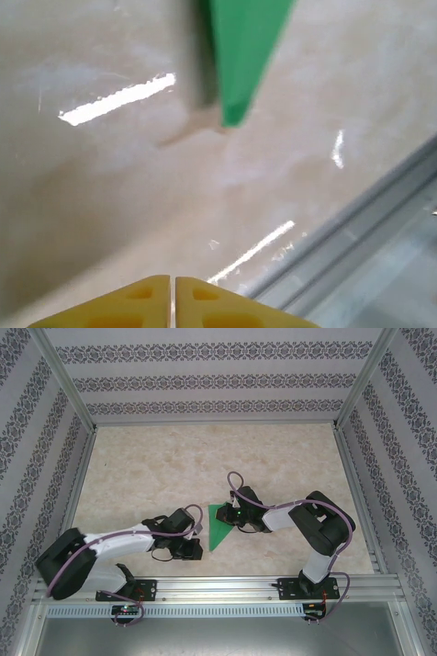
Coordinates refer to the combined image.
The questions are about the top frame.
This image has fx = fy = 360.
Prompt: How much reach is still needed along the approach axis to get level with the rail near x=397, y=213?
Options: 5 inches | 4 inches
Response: 5 inches

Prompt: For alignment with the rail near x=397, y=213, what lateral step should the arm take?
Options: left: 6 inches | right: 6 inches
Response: right: 6 inches

